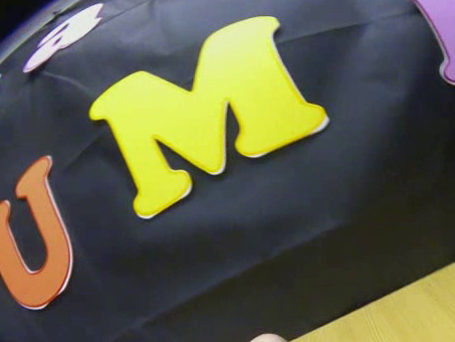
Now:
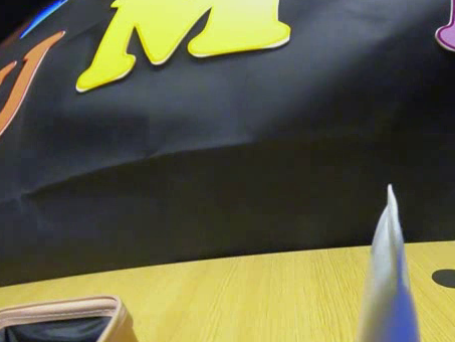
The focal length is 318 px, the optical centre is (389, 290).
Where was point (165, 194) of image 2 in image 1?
[291, 277]
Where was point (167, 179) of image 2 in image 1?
[287, 265]
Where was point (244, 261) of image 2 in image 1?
[378, 303]
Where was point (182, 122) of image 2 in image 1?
[276, 217]
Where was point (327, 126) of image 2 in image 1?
[398, 184]
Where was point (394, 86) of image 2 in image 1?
[430, 132]
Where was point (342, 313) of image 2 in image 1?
out of view
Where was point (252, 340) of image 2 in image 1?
out of view
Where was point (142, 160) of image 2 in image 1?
[255, 257]
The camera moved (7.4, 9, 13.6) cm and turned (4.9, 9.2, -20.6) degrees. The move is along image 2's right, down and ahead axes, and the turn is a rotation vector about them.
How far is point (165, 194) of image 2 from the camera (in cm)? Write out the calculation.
Match in image 1: (291, 277)
Lens distortion: too large to triangulate
Depth by eye ≈ 32.0 cm
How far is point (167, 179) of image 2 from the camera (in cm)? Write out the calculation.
Match in image 1: (287, 265)
Lens distortion: too large to triangulate
Depth by eye ≈ 31.1 cm
